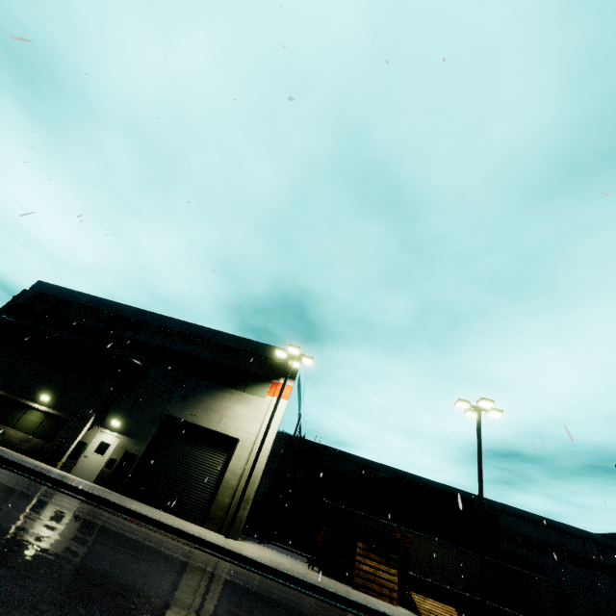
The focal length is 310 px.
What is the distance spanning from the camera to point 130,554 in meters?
6.12

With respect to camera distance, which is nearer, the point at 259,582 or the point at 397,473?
the point at 259,582

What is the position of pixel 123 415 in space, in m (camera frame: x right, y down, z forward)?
(-11.47, 6.68, 19.17)

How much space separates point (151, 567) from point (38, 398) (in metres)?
20.0

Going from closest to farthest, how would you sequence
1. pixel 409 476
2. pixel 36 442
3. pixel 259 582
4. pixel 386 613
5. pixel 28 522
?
pixel 28 522
pixel 259 582
pixel 386 613
pixel 36 442
pixel 409 476

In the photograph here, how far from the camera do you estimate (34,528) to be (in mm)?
5379

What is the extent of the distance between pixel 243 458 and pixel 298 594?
31.0ft

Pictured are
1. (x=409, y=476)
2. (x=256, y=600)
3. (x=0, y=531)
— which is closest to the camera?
(x=0, y=531)

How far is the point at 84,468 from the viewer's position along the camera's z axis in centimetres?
1744

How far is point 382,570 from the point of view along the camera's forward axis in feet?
46.2

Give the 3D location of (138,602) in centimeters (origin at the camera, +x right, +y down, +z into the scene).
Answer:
(-219, 379, 396)

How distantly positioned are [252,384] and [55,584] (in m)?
17.2

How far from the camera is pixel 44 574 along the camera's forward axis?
3.72 metres

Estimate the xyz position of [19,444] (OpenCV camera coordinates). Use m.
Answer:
(-16.93, 8.00, 18.09)

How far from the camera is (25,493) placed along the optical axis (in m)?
8.27

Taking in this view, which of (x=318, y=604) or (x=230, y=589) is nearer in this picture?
(x=230, y=589)

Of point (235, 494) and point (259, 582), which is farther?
point (235, 494)

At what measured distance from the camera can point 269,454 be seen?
17859 mm

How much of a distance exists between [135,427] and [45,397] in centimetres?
648

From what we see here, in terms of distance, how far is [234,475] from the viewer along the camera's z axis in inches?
678

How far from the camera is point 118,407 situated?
19453 millimetres

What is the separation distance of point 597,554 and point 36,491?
49688 millimetres

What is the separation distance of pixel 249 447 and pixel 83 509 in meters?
9.78
